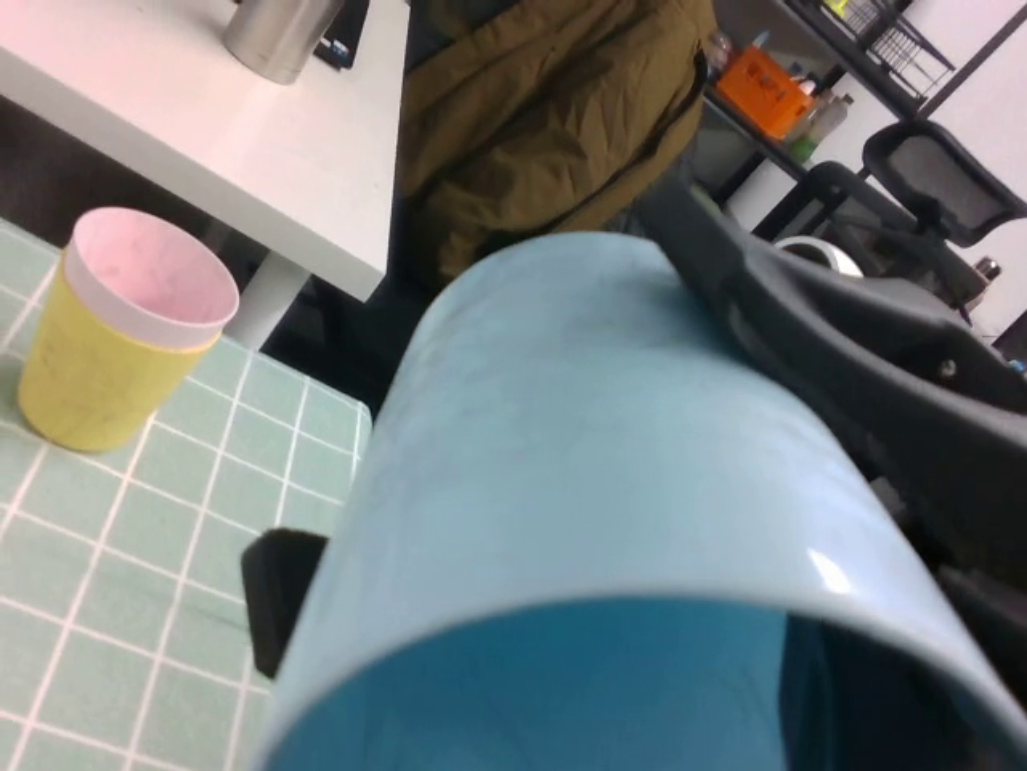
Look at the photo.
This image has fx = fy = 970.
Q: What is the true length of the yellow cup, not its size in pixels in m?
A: 0.117
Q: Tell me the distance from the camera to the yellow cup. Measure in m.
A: 0.419
